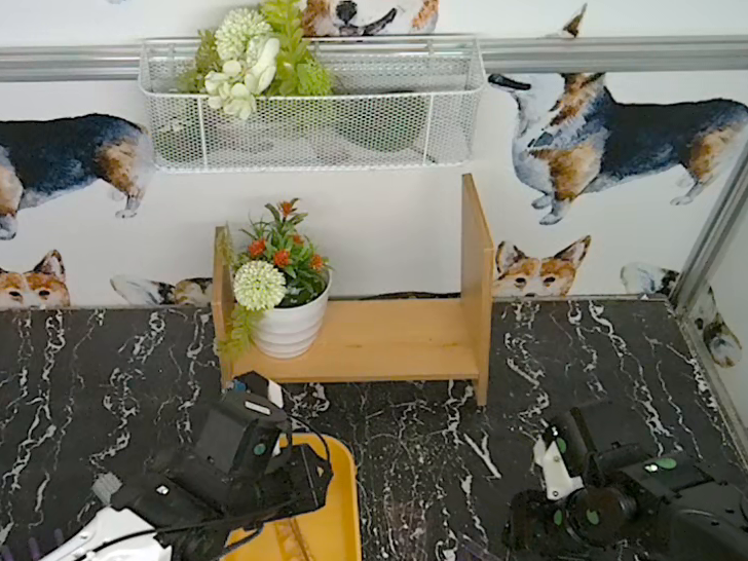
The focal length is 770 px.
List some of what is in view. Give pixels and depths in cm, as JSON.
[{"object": "potted flower plant", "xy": [279, 282], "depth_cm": 95.4}, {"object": "white wire basket", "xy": [216, 103], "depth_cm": 84.8}, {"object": "green fern white flowers", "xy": [247, 57], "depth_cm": 81.0}]
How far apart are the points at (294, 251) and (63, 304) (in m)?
0.480
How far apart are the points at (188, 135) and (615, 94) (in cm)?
57.4
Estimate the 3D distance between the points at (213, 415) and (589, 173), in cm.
76.2
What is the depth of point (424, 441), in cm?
107.8
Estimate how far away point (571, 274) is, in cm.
125.6
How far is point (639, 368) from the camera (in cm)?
116.3
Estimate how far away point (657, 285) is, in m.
1.283
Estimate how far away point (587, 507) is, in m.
0.717
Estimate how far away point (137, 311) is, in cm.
125.3
